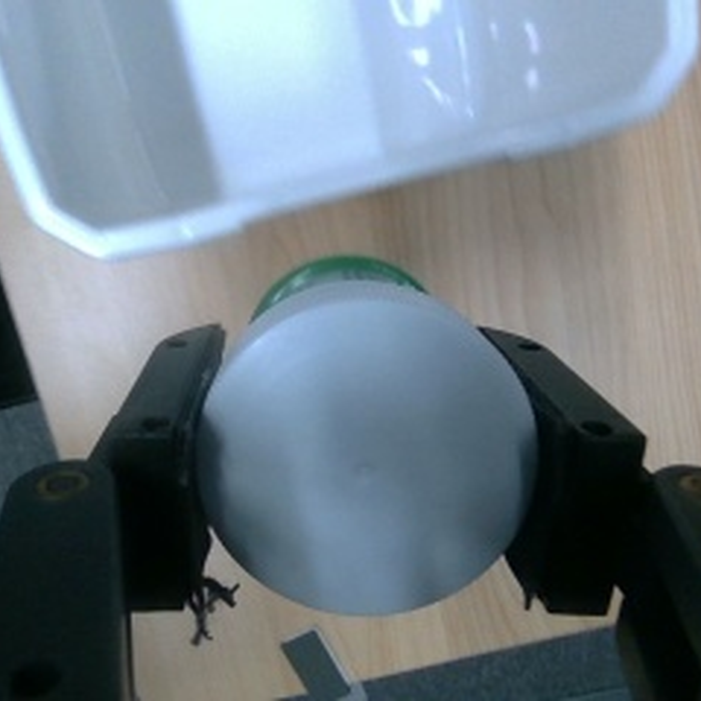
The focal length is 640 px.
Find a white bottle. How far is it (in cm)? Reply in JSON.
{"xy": [366, 468], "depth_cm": 8.1}
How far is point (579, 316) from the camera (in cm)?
30.5
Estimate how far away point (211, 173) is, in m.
0.284
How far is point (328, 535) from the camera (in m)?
0.083
